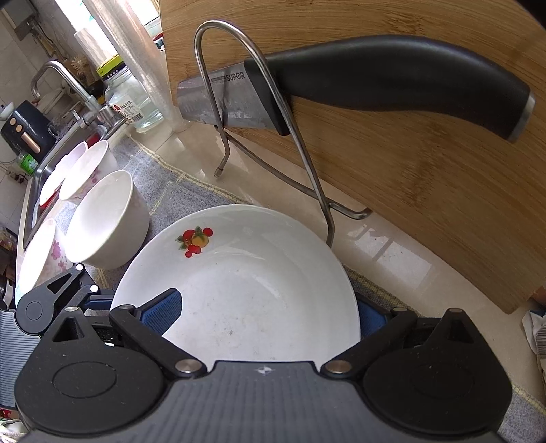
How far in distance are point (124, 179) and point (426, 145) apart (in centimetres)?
25.3

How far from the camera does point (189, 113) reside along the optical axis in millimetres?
235

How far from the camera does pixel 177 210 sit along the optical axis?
239 mm

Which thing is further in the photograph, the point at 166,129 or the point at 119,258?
the point at 166,129

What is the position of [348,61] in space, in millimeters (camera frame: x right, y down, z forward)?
(28, -58, 68)

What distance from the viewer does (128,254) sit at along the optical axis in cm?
21.8

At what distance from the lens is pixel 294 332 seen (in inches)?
5.72

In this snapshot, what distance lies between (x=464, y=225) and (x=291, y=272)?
10.4cm

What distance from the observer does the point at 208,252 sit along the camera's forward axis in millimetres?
194

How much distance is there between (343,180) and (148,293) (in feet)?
0.539

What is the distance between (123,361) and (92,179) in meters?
0.305

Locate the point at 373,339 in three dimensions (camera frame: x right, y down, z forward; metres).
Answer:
(0.033, 0.032, 0.067)

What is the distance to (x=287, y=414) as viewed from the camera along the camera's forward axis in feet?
0.128

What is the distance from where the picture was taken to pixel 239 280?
0.582 ft

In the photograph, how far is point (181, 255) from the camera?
194 millimetres

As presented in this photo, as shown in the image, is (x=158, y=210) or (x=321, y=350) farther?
(x=158, y=210)

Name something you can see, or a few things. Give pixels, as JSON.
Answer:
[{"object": "glass jar", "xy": [133, 99]}]

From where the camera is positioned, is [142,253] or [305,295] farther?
[142,253]
